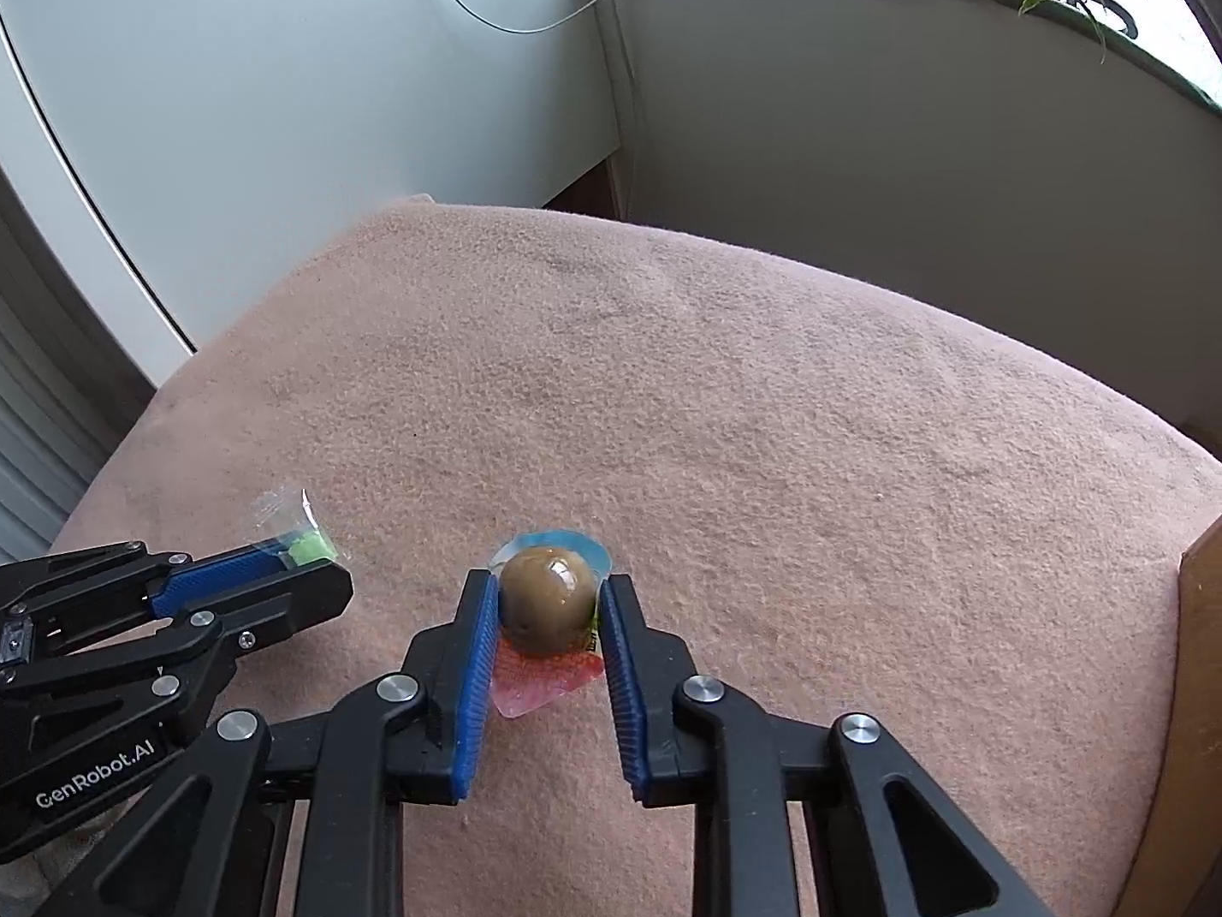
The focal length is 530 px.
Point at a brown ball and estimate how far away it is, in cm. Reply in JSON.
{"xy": [546, 607], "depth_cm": 12.0}
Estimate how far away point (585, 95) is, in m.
0.565
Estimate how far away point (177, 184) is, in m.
0.263
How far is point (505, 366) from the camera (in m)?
0.225
